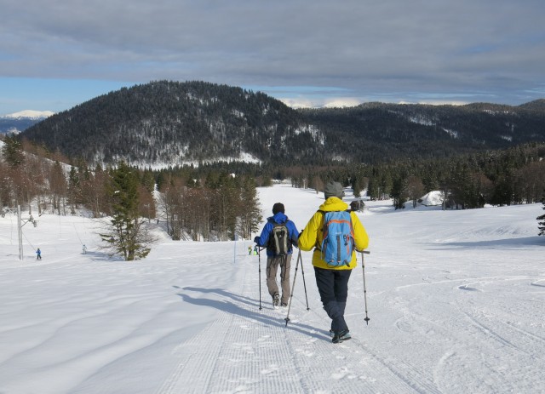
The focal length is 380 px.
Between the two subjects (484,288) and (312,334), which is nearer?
(312,334)

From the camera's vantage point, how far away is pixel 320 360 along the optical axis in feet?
15.2

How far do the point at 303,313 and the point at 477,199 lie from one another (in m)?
78.5

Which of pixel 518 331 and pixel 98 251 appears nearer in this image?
pixel 518 331

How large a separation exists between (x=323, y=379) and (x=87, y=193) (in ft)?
264

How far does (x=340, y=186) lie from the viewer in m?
5.30

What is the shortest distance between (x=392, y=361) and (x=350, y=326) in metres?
1.67

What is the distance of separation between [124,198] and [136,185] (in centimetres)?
200

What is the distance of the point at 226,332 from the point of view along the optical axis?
6047 millimetres

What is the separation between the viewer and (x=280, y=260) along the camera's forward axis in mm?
7676

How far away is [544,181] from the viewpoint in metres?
77.2

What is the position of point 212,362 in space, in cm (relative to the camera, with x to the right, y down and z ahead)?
(-73, 201, 464)

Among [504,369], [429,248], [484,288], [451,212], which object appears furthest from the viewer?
[451,212]

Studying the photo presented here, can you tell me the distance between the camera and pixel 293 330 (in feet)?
19.9

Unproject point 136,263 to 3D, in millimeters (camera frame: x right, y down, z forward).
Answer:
(-8188, 4004, 23031)

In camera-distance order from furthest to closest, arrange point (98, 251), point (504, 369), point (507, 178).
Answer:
1. point (507, 178)
2. point (98, 251)
3. point (504, 369)

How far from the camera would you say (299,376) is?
4168 mm

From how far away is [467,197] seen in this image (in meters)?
75.6

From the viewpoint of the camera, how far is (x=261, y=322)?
6.78 meters

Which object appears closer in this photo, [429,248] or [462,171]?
[429,248]

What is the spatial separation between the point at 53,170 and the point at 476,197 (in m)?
85.7

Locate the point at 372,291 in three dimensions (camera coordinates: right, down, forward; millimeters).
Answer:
(2394, 2261, 9141)

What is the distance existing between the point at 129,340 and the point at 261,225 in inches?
2739
